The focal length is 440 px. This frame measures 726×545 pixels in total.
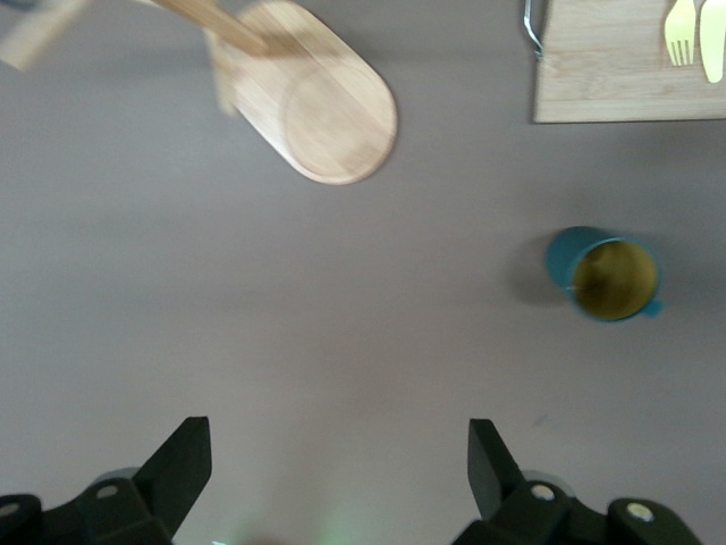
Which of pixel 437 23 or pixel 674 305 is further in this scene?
pixel 674 305

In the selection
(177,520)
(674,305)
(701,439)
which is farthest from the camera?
(701,439)

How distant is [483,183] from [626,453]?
38.8 cm

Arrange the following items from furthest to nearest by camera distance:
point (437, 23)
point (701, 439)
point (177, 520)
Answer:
point (701, 439) → point (437, 23) → point (177, 520)

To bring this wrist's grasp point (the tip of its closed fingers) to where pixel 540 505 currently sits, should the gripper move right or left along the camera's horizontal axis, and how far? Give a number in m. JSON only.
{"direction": "right", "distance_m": 0.050}

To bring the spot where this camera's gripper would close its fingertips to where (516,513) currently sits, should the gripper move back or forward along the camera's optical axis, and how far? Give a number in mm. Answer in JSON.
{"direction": "back", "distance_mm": 68}

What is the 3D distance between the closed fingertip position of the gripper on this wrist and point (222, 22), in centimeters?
37.5

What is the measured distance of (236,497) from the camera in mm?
654

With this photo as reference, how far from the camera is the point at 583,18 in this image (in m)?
0.426

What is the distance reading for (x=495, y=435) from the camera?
0.136 m

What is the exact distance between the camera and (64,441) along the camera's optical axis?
67.1cm

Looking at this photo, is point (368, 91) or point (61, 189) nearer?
point (368, 91)

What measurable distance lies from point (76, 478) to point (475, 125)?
781 millimetres

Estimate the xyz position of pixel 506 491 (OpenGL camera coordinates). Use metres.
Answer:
(0.036, -0.055, -0.113)

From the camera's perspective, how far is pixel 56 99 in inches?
21.06

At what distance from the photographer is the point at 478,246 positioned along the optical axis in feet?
1.680

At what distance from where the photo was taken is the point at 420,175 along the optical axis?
50.1 cm

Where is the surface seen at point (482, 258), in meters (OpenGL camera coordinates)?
(0.136, 0.022, -0.515)

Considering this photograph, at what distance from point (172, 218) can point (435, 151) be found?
1.096 ft

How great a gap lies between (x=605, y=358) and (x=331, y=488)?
0.407 meters

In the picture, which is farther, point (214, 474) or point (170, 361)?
point (214, 474)

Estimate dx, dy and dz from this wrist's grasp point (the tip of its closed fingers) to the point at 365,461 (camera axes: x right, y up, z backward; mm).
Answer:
(9, -192, -443)

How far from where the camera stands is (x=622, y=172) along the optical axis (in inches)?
18.56

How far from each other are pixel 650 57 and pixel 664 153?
99mm

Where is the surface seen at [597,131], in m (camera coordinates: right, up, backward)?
(0.246, 0.156, -0.465)

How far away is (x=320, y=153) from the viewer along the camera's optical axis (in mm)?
500

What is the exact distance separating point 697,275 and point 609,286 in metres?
0.113
